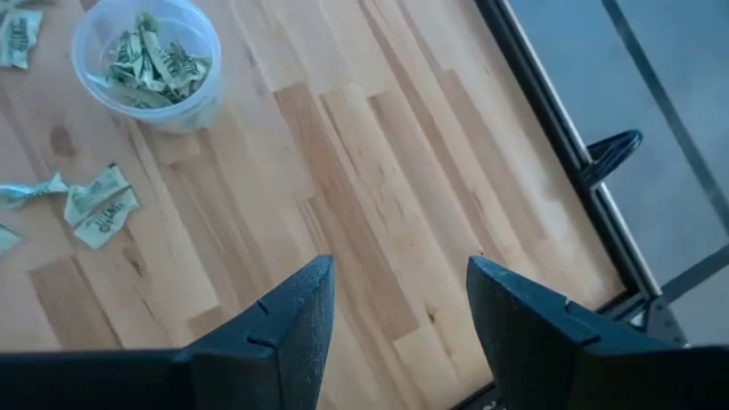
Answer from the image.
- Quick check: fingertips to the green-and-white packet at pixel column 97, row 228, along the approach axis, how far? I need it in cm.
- 21.1 centimetres or so.
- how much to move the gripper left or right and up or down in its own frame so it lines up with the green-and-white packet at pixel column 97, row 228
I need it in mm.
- It's 263 millimetres to the left and 82 millimetres down in the gripper's frame.
